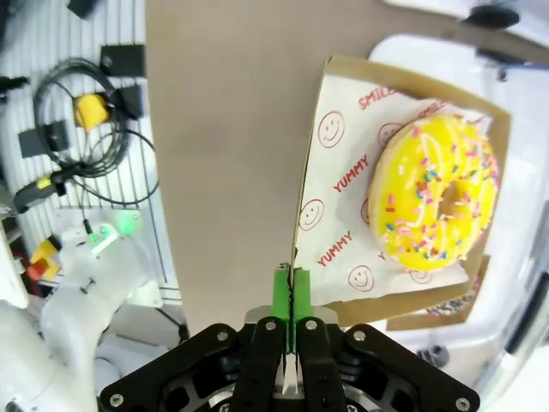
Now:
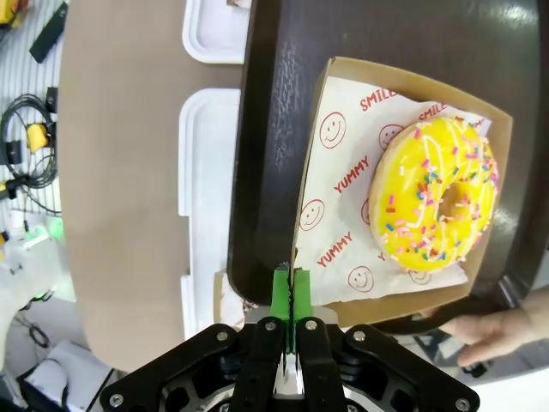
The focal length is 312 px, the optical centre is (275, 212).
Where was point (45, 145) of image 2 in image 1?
[106, 120]
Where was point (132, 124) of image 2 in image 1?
[282, 77]
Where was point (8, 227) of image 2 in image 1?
[57, 231]
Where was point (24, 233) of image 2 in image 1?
[85, 235]
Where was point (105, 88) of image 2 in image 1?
[231, 29]
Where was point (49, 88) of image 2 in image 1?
[103, 47]
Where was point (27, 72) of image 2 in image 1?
[65, 33]
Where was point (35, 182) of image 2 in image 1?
[93, 169]
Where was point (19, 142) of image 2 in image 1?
[62, 122]
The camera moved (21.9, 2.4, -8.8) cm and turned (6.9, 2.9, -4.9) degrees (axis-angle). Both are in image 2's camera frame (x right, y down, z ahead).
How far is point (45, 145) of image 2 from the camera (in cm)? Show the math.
Same point in image 1: (106, 120)
Lens distortion: too large to triangulate
Depth ≈ 56.4 cm
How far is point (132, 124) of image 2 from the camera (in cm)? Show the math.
Same point in image 1: (282, 77)
Lens distortion: too large to triangulate
Depth ≈ 42.6 cm
